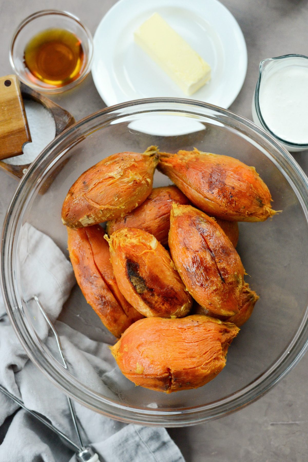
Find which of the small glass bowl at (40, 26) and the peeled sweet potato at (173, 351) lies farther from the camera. the small glass bowl
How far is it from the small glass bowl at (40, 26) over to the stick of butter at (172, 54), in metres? 0.187 m
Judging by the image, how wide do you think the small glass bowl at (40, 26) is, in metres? 0.110 m
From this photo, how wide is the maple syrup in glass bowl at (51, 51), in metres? 0.111 m
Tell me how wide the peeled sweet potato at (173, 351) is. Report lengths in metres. 0.071 m
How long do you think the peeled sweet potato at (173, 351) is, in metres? 0.123 m
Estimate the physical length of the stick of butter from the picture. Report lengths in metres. 0.109 m
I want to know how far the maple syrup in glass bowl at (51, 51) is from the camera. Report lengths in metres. 0.760 m
